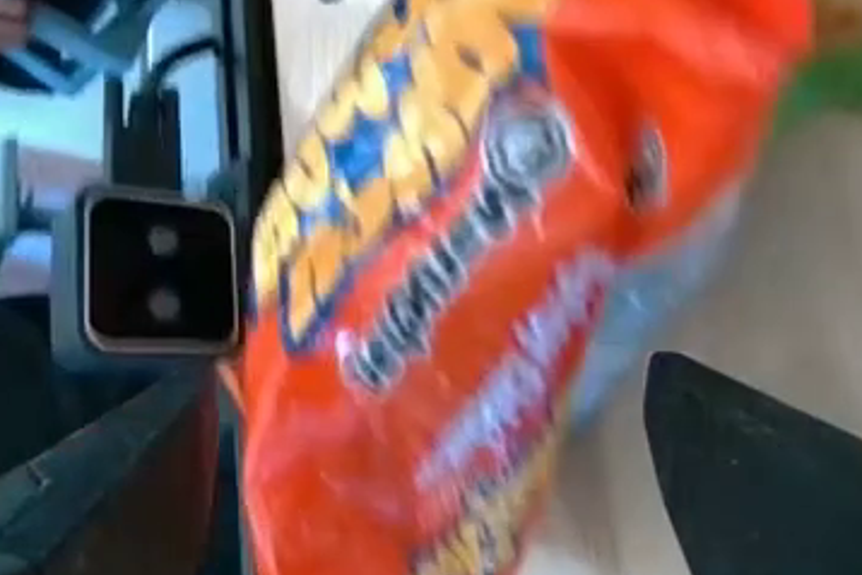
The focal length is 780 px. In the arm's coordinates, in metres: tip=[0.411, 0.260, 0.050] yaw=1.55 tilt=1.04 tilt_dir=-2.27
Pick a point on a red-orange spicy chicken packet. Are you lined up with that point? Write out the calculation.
Red-orange spicy chicken packet: at (494, 217)
Where the gripper would land if lowered straight down: (427, 398)
Offset right in the image ≈ 0.017 m
Offset up in the image ≈ 0.022 m
Image right, in the arm's axes = (cos(yaw), sin(yaw)) = (cos(1.55), sin(1.55)) = (0.021, 1.000)
Image up, in the arm's axes = (-sin(yaw), cos(yaw)) = (-1.000, 0.021)
Move = offset right × image right + offset up × image up = 0.017 × (0.021, 1.000) + 0.022 × (-1.000, 0.021) = (-0.022, 0.017) m
Goal = tip + move = (0.411, 0.260) + (-0.022, 0.017) = (0.389, 0.277) m
Length of the move = √((-0.022)² + 0.017²) = 0.028 m
Lined up (within 0.02 m)? 0.028 ≥ 0.02, so no
